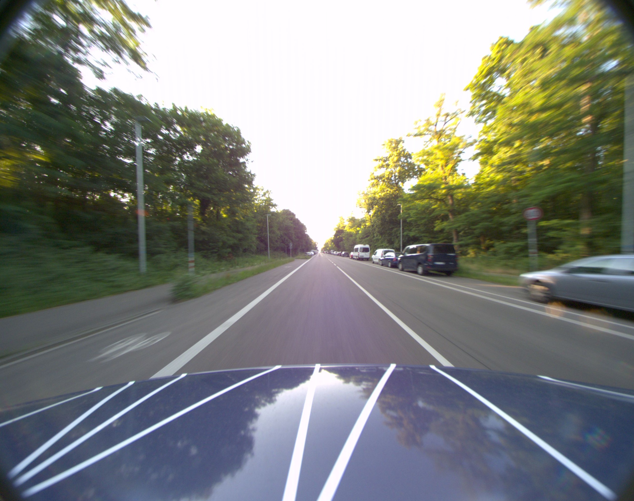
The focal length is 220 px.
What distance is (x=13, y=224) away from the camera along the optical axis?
9.85 metres

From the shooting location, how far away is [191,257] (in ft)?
55.3

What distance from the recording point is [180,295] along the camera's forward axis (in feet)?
26.3

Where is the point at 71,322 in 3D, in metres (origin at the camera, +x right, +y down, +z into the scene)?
(-6.31, 1.78, 5.68)

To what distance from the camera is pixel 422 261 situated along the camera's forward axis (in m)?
13.5

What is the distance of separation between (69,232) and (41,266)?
6.59 meters

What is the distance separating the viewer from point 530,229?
16.2 m

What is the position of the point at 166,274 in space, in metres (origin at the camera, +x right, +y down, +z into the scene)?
(-9.06, 1.30, 13.30)

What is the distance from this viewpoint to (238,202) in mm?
20118

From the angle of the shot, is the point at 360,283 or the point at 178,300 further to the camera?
the point at 360,283

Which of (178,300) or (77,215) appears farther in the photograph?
(77,215)

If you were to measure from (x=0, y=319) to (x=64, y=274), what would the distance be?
2606 millimetres

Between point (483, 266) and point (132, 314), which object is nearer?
point (132, 314)

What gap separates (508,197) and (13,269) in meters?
27.8

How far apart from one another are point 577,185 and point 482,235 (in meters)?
11.1

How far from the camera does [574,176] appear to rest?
1083 cm

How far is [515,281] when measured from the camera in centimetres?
1104

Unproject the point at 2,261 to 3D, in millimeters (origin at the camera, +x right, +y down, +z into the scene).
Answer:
(-10560, 299, 7436)

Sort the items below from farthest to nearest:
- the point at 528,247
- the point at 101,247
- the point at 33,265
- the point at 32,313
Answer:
the point at 528,247, the point at 101,247, the point at 33,265, the point at 32,313

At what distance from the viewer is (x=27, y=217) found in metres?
9.68

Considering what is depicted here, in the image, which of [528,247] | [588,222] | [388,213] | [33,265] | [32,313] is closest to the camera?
[32,313]

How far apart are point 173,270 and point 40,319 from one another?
8.48m

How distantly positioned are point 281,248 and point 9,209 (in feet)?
181
